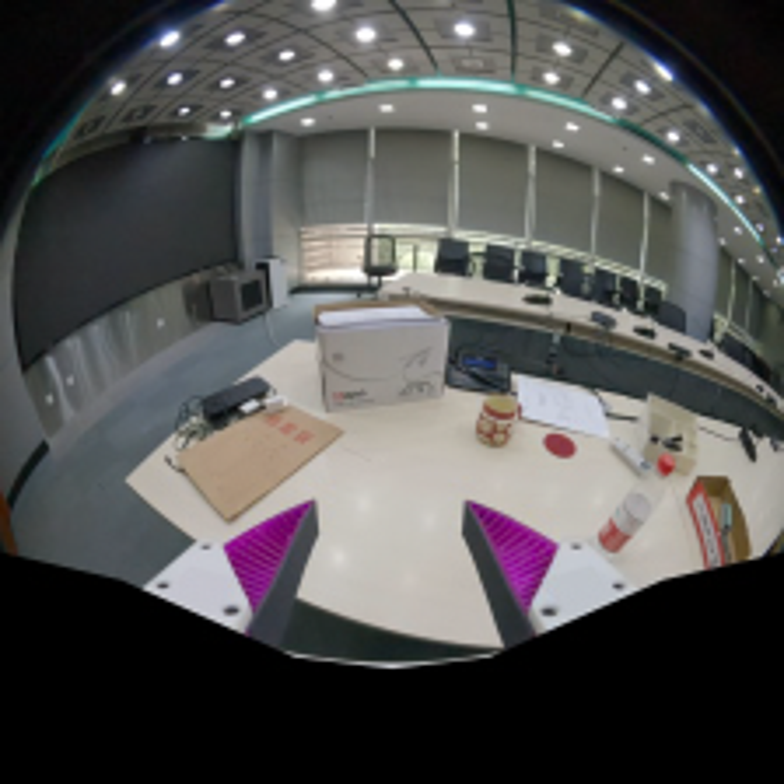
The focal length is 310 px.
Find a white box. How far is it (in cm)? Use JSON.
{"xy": [379, 351], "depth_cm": 71.0}
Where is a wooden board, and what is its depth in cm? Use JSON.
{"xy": [257, 456], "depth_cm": 60.1}
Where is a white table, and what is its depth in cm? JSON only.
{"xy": [386, 474], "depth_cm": 58.5}
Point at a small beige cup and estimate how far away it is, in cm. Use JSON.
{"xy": [498, 421], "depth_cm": 62.8}
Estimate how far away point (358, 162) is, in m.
4.012
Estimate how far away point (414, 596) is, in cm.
36.4
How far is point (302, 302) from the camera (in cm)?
451.6
